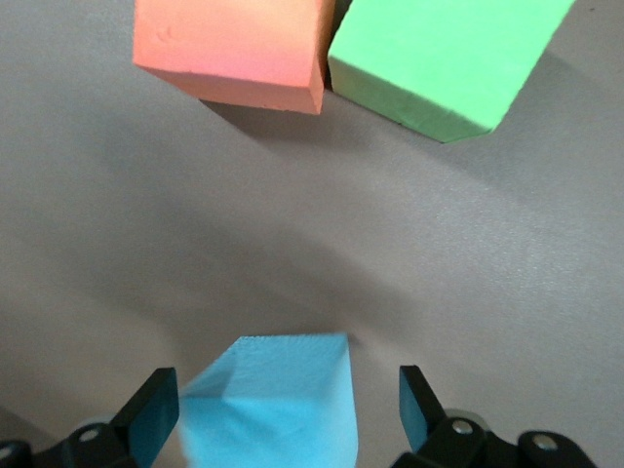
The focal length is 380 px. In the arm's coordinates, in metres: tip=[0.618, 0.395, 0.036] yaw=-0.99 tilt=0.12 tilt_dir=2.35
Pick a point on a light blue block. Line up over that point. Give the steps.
Light blue block: at (271, 405)
Spot straight below the gripper: (289, 372)
Offset right in the image ≈ -0.004 m
Offset up in the image ≈ -0.002 m
Image right, in the arm's axes = (cos(yaw), sin(yaw)) = (cos(-0.99), sin(-0.99)) = (0.549, -0.836)
Image up, in the arm's axes = (-sin(yaw), cos(yaw)) = (0.836, 0.549)
Move = offset right · image right + offset up · image up = -0.004 · (0.549, -0.836) + (-0.002) · (0.836, 0.549) = (-0.004, 0.002) m
Target = tip + move = (0.618, 0.395) + (-0.004, 0.002) = (0.614, 0.397) m
Length of the move = √((-0.004)² + 0.002²) = 0.004 m
Lined up already (within 0.02 m)? 0.004 < 0.02, so yes
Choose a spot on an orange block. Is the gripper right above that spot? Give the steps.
Orange block: at (244, 53)
Spot straight below the gripper: (289, 372)
Offset right in the image ≈ -0.008 m
Offset up in the image ≈ 0.123 m
Image right, in the arm's axes = (cos(yaw), sin(yaw)) = (cos(-0.99), sin(-0.99)) = (0.549, -0.836)
Image up, in the arm's axes = (-sin(yaw), cos(yaw)) = (0.836, 0.549)
Move = offset right · image right + offset up · image up = -0.008 · (0.549, -0.836) + 0.123 · (0.836, 0.549) = (0.098, 0.074) m
Target = tip + move = (0.618, 0.395) + (0.098, 0.074) = (0.716, 0.469) m
Length of the move = √(0.098² + 0.074²) = 0.123 m
Lined up (within 0.02 m)? 0.123 ≥ 0.02, so no
